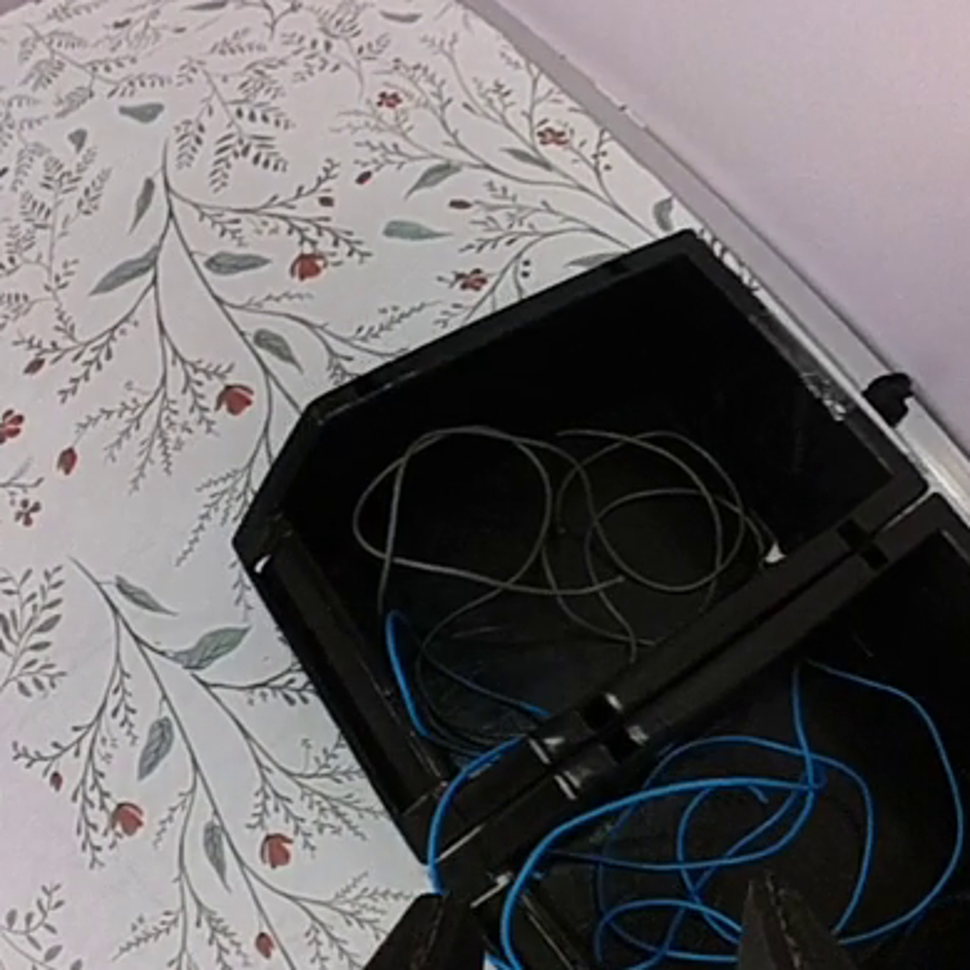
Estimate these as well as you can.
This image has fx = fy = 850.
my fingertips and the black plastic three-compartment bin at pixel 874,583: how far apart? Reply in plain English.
Measured from the fingertips, the black plastic three-compartment bin at pixel 874,583 is 0.157 metres away.
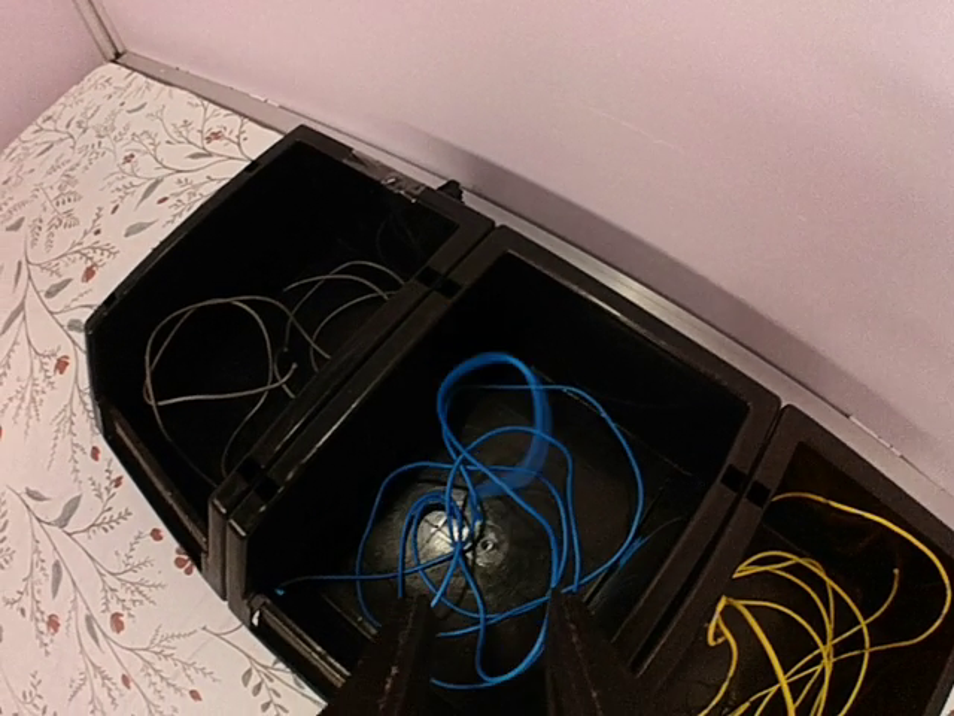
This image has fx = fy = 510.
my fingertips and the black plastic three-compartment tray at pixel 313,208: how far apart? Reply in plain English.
Measured from the fingertips, the black plastic three-compartment tray at pixel 313,208 is 0.220 metres away.
